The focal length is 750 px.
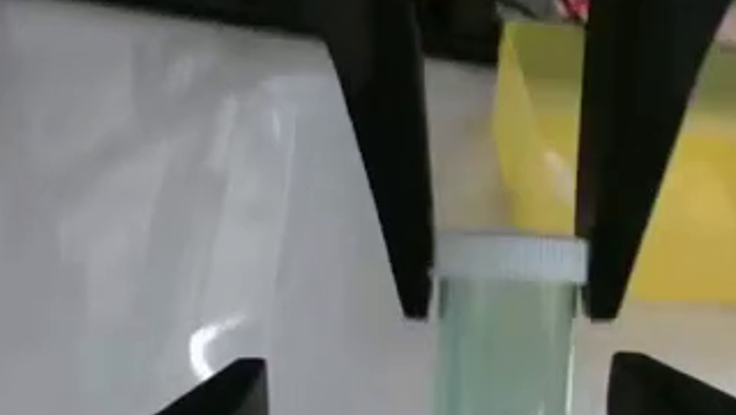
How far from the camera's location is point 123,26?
547 millimetres

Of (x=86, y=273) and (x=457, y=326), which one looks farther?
(x=86, y=273)

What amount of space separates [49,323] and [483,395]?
28.6 cm

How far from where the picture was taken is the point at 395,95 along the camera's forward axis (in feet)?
0.406

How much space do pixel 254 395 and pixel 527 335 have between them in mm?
51

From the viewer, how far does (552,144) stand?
0.521m

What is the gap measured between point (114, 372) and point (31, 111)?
201mm

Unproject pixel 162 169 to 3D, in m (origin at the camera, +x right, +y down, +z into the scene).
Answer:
(-0.119, -0.021, 0.445)

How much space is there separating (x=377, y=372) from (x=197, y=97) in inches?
9.22

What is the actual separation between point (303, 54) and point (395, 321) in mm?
249

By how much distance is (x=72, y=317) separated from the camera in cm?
35.8

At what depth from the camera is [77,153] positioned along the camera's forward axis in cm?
44.3

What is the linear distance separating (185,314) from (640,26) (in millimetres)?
296

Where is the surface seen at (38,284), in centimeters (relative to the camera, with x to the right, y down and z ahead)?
(-16.1, 3.8, 36.9)

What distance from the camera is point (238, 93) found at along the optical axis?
51.1 cm

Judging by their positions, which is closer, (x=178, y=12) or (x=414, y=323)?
(x=414, y=323)

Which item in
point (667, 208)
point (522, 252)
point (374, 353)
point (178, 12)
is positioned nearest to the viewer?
point (522, 252)

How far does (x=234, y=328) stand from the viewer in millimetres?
368

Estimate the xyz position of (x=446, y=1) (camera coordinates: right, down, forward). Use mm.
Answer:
(58, -151, 567)

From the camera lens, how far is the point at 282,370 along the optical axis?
0.355 m

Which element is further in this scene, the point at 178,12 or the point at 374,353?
the point at 178,12

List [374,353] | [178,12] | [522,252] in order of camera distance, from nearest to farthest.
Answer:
1. [522,252]
2. [374,353]
3. [178,12]

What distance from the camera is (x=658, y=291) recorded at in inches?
16.66
